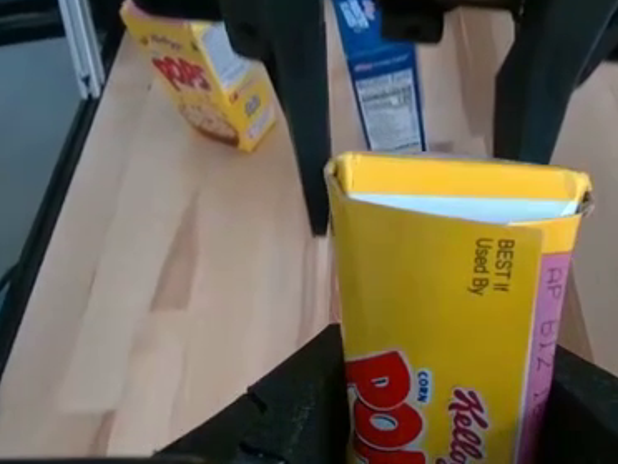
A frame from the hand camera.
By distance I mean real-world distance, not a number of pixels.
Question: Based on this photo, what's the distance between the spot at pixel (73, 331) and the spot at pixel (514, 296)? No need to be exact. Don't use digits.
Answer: Four hundred five millimetres.

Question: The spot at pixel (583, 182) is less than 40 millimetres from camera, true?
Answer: No.

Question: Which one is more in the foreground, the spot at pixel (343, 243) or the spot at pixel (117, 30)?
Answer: The spot at pixel (343, 243).

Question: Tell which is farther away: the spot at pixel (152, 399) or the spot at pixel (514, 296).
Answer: The spot at pixel (152, 399).

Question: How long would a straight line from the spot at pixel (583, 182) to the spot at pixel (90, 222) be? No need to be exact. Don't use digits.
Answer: Four hundred fifty-eight millimetres.

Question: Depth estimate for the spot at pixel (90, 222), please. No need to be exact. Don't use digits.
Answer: Four hundred seventy-five millimetres.

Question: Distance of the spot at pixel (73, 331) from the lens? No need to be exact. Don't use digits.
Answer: Four hundred fifteen millimetres.

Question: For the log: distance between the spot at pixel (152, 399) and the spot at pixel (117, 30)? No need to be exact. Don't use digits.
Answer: Four hundred twenty-six millimetres.

